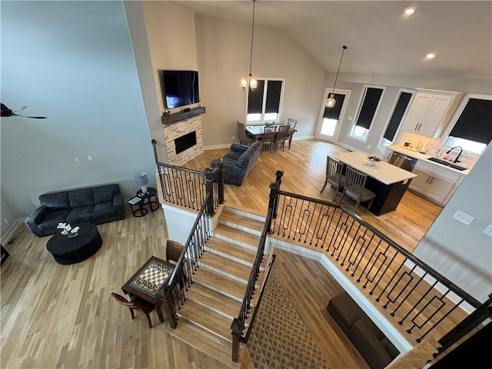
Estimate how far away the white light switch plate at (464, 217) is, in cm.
254.5
